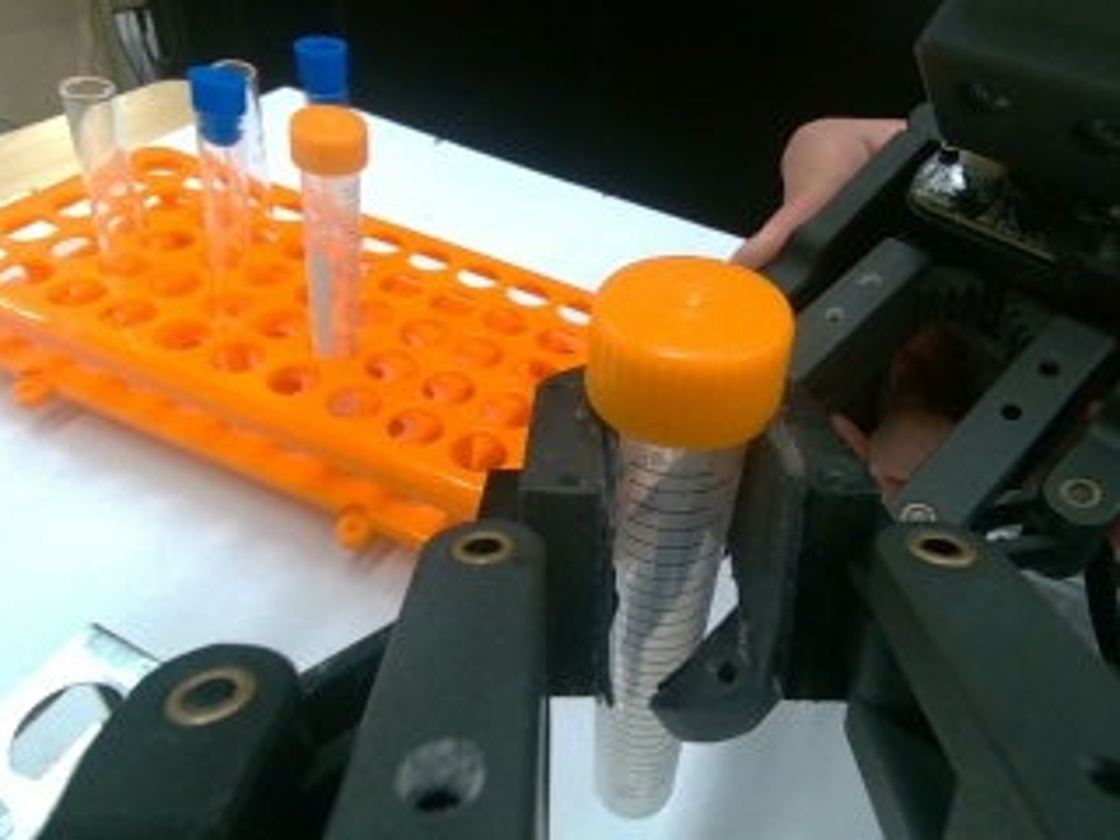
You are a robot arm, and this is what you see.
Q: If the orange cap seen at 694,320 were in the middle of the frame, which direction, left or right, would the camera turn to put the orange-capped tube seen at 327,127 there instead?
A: left
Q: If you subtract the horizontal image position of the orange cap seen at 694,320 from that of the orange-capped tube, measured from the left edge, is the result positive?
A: no
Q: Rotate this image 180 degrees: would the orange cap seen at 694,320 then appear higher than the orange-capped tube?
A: yes
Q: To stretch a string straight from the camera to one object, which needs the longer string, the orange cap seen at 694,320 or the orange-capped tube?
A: the orange-capped tube
